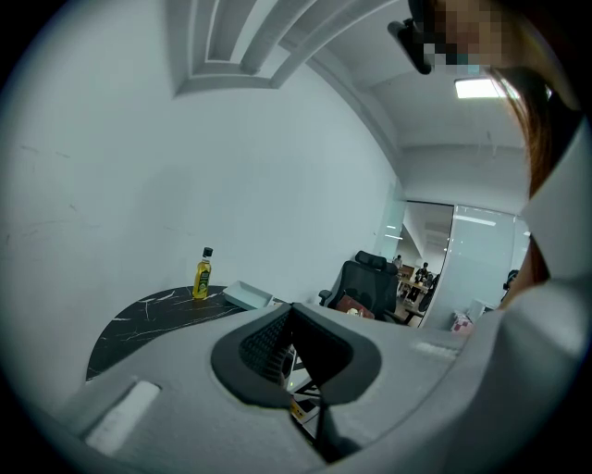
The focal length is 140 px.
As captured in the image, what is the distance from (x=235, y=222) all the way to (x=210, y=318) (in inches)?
21.62

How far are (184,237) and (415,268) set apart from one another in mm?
6136

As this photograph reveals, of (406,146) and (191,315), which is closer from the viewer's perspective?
(191,315)

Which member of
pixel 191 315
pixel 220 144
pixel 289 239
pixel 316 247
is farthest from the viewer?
pixel 316 247

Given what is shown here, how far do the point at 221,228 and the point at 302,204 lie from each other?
59.0 cm

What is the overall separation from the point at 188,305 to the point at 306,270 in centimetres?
94.3

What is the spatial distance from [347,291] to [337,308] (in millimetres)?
217

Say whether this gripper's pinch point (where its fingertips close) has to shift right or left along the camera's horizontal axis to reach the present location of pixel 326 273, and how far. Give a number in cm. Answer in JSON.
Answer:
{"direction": "right", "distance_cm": 33.2}

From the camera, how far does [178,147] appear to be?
54.4 centimetres

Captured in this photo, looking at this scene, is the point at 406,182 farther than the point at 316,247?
Yes

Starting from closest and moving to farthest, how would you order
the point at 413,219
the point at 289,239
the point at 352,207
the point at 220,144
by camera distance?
the point at 220,144 → the point at 289,239 → the point at 352,207 → the point at 413,219

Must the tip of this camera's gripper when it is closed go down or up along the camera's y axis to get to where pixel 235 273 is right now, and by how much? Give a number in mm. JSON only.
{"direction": "down", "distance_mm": 198}

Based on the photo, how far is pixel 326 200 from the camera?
116.3 centimetres

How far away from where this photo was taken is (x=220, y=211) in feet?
2.45

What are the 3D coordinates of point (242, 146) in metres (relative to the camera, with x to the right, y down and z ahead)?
(-0.305, -0.534, 0.732)

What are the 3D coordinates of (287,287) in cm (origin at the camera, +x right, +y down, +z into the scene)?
(-5.2, 43.4, 111.7)

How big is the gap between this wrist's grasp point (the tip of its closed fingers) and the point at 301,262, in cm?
105.0

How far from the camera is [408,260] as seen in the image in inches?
168.86

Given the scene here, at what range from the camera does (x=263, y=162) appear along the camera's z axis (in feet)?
2.69

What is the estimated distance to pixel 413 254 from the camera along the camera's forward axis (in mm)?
4108

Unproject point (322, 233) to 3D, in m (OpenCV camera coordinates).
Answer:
(0.255, -0.014, 1.216)

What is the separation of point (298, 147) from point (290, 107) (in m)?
0.32

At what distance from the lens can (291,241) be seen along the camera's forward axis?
1.05 m

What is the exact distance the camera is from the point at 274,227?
95.3 cm

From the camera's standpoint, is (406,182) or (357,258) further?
(406,182)

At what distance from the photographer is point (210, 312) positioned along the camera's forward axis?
42.5 centimetres

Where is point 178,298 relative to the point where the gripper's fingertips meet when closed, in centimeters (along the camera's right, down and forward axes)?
(-43.6, 18.4, 29.9)
